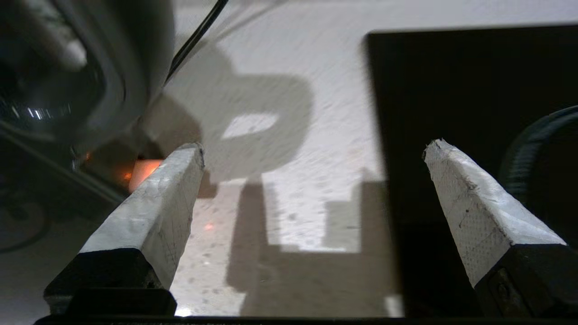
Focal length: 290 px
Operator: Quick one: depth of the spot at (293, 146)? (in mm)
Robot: 207 mm
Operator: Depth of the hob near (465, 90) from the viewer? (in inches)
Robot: 8.7 in
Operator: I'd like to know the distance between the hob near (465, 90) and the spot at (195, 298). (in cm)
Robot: 23.4 cm
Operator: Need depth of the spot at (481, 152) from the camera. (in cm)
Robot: 19.4 cm
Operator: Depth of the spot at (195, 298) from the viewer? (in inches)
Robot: 6.3 in
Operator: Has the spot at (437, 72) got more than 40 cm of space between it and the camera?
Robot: No
